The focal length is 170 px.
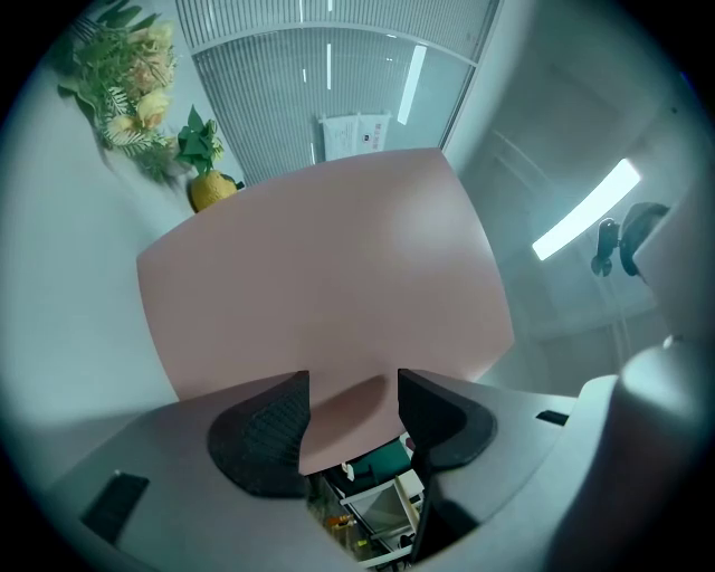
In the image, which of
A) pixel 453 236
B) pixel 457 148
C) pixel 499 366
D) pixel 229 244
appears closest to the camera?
pixel 229 244

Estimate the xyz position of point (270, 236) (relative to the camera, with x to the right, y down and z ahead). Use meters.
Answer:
(-0.056, -0.034, 0.101)

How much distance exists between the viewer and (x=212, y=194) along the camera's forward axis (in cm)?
20.4

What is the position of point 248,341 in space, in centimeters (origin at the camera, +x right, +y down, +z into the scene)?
(-6.9, 3.4, 9.5)

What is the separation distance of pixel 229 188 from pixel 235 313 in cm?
27.4

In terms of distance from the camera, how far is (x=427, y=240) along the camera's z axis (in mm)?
116

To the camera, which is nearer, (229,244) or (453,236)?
(229,244)

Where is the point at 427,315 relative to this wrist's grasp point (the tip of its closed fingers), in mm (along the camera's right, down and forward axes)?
(42, -34, 2)

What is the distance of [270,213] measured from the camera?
10.2 centimetres

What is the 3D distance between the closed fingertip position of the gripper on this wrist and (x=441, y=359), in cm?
5.6

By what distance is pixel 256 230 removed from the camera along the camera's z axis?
0.328 ft

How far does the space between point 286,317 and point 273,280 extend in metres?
0.025

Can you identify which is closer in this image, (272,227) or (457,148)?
(272,227)

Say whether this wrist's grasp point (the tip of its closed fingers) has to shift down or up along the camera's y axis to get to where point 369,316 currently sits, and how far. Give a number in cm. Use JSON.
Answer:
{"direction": "up", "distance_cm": 3.5}

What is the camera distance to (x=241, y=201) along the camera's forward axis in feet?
0.326

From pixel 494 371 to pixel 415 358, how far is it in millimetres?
3041

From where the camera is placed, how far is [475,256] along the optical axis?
12.2cm

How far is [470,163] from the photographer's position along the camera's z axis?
58.51 inches

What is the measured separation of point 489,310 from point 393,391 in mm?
104

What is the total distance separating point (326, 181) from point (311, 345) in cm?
11.4

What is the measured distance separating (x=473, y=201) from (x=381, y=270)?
102.82 inches

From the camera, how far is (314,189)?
107mm

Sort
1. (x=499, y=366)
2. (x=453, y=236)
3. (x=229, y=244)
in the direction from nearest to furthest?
(x=229, y=244) → (x=453, y=236) → (x=499, y=366)

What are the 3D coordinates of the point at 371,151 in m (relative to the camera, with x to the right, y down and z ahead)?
(0.118, -1.027, 1.052)

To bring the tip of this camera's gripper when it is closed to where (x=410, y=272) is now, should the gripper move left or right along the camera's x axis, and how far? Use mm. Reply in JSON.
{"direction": "right", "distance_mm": 30}

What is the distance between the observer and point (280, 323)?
0.099 m

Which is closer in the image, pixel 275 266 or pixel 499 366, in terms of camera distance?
pixel 275 266
